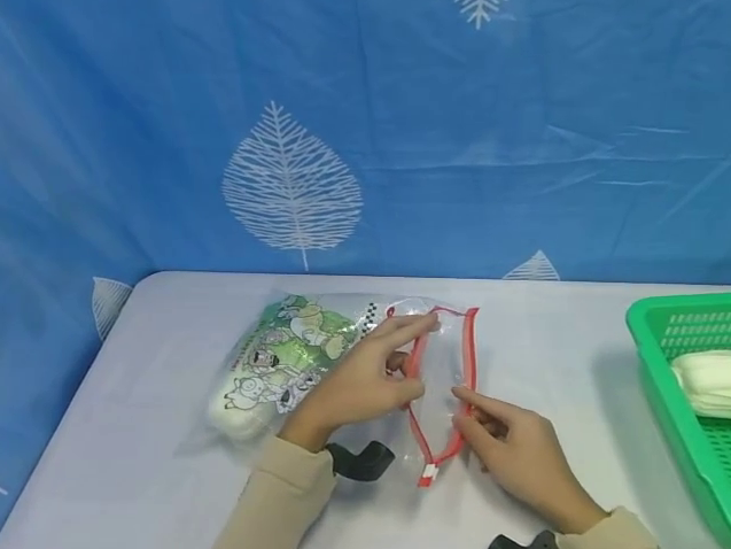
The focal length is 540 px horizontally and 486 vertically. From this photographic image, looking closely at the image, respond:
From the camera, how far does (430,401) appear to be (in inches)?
23.77

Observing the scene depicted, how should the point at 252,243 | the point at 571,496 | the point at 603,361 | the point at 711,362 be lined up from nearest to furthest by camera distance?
the point at 571,496, the point at 711,362, the point at 603,361, the point at 252,243

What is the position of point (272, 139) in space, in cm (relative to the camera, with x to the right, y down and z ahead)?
(-10.2, -16.2, 58.8)

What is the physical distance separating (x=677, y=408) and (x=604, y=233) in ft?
0.887

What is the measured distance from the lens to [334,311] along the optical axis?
0.594 m

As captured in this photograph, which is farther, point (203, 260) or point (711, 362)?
point (203, 260)

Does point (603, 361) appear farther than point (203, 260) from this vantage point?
No

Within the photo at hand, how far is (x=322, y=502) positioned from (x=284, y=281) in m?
0.343

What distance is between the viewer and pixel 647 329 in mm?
534

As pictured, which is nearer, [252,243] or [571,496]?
[571,496]

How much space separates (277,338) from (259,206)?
0.626ft

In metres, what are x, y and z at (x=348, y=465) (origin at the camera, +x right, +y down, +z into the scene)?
(-0.015, 0.186, 0.462)

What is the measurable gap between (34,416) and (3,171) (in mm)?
293

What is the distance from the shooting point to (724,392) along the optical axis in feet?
1.705

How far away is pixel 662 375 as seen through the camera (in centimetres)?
48.7

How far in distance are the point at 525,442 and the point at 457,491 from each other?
0.098m

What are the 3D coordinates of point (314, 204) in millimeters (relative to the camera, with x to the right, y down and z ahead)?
(-63, -93, 655)

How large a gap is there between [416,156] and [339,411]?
0.321 metres

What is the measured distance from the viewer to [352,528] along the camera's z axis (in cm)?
49.8

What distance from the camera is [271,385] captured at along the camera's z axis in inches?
21.26

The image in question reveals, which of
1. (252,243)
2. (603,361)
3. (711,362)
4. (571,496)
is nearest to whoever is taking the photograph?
(571,496)

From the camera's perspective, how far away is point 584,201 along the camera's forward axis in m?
0.637

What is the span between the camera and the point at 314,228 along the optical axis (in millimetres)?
687
